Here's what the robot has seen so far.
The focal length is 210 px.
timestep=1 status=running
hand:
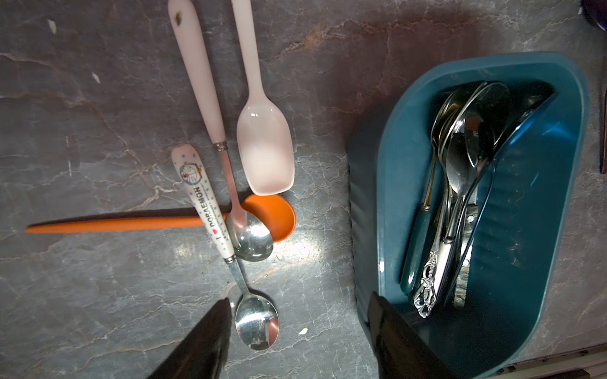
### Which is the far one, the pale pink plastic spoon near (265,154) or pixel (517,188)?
Pixel (517,188).

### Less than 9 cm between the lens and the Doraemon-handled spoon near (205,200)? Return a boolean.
False

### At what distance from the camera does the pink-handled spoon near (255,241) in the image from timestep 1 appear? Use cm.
Approx. 16 cm.

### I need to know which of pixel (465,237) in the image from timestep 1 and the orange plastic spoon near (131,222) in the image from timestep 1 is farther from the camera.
Pixel (465,237) in the image from timestep 1.

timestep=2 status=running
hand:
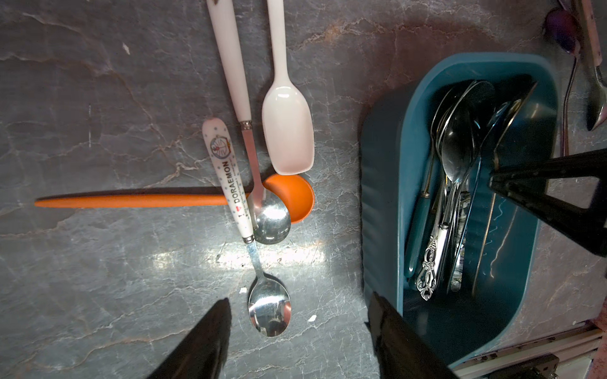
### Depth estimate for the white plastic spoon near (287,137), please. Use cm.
Approx. 16 cm.

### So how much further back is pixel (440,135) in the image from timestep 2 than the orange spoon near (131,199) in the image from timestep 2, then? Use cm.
Approx. 6 cm.

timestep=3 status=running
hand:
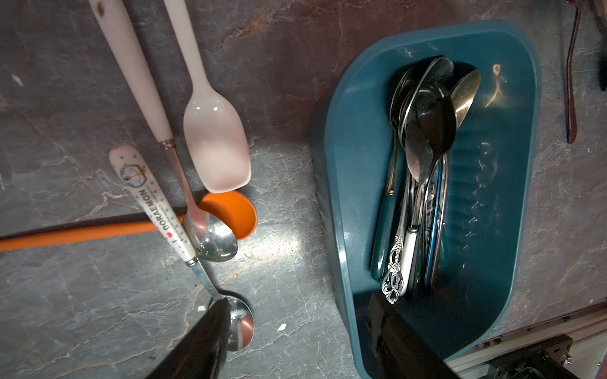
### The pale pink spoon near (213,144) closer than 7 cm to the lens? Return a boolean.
False

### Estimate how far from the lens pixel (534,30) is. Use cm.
Approx. 22 cm.

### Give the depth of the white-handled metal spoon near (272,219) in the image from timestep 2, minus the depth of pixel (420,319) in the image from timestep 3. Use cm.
-5 cm.

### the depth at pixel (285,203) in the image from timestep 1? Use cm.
Approx. 16 cm.

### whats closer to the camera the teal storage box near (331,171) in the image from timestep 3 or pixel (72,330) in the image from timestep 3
The teal storage box near (331,171) in the image from timestep 3.

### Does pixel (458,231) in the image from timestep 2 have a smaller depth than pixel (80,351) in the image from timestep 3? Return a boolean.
False

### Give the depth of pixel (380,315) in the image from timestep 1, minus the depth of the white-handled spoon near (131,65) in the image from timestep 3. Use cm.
-4 cm.

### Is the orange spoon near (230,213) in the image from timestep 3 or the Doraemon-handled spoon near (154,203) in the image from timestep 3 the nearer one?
The Doraemon-handled spoon.

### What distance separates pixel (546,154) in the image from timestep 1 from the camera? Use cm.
Approx. 16 cm.

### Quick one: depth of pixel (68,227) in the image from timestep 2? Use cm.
Approx. 14 cm.

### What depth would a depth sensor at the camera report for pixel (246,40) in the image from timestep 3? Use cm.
Approx. 15 cm.

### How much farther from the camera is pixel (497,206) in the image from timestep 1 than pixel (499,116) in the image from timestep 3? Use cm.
4 cm.

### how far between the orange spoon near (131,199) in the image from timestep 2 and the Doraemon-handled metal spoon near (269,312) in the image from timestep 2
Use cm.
Approx. 13 cm.

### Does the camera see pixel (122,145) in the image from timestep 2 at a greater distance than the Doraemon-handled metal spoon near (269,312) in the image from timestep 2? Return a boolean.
False

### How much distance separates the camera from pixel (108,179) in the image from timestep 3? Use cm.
Approx. 14 cm.

